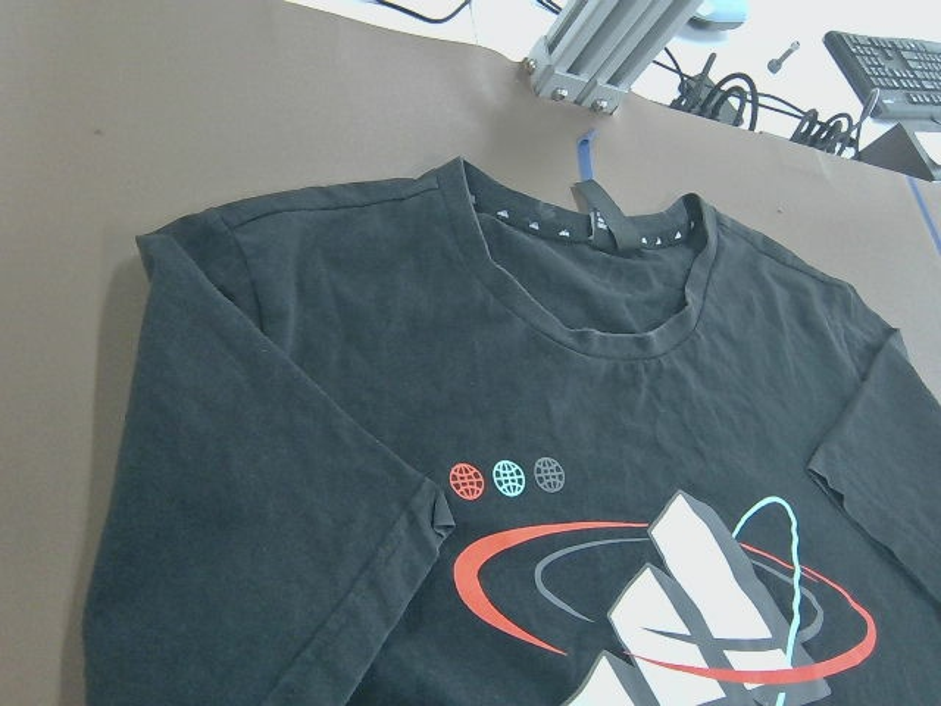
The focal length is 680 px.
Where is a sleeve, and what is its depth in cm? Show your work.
Location: (269, 544)
Edges: (118, 467), (449, 518)
Apparent size = sqrt((449 - 118)^2 + (518 - 467)^2) = 335 px
Actual size ≈ 13.4 cm
Depth = focal length * actual size / apparent size = 680 * 13.4 / 335 = 27.2 cm
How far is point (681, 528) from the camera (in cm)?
36.2
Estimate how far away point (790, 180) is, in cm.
55.5
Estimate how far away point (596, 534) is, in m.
0.34
